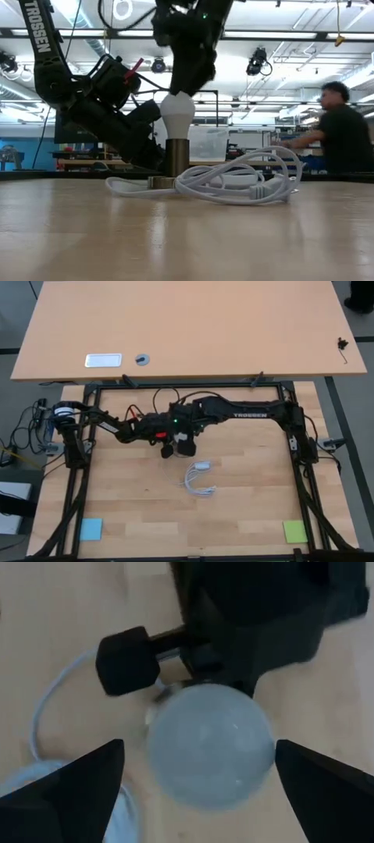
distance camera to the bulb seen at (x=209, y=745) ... 105 mm
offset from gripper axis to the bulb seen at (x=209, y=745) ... right by 3 mm, then up by 2 mm
